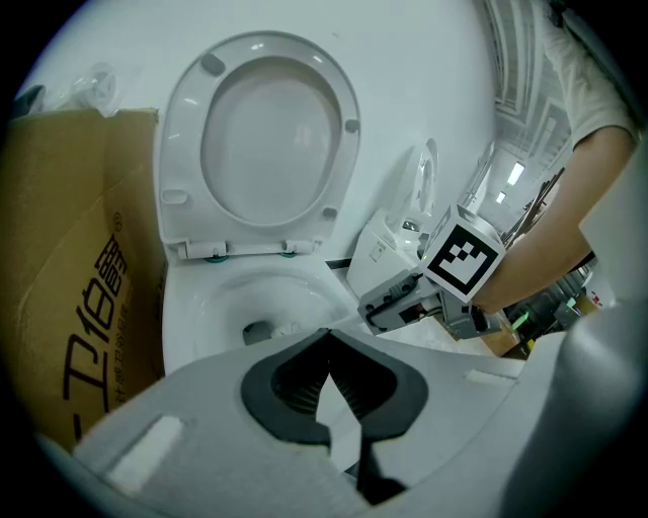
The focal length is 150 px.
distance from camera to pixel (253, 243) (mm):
310
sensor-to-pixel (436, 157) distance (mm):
714
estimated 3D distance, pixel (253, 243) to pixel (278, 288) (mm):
138
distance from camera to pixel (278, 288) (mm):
381
